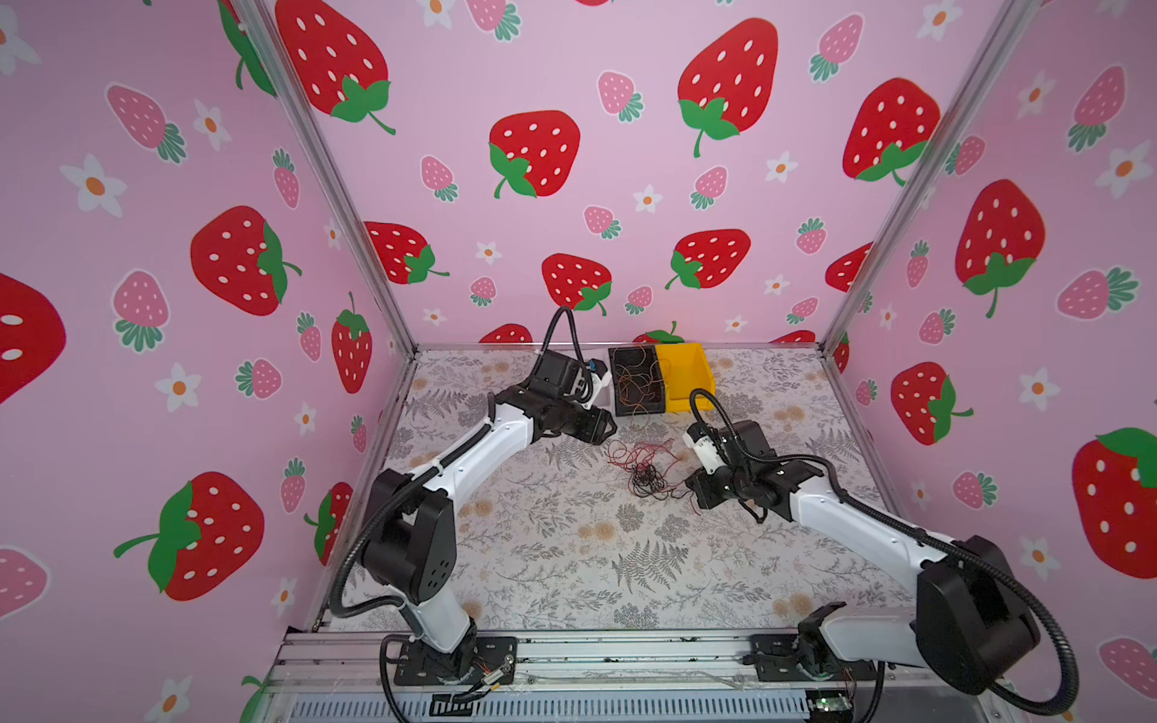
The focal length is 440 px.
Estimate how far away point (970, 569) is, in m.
0.464
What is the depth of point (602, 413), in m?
0.772
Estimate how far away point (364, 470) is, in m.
1.041
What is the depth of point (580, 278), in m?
1.111
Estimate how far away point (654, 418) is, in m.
1.074
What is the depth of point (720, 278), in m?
1.109
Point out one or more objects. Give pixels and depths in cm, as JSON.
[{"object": "black plastic storage bin", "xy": [649, 376], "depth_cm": 109.8}]
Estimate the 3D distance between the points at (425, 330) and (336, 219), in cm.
35.7
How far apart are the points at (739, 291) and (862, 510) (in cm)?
72.3
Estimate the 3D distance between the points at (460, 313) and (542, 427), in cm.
67.0
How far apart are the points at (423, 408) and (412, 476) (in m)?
0.659
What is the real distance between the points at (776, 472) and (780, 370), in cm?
62.6
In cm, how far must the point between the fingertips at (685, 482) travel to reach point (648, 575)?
19.2
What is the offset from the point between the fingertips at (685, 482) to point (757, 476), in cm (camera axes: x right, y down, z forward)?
6.9, -5.1, -20.3
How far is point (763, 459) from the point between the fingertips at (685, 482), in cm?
22.6
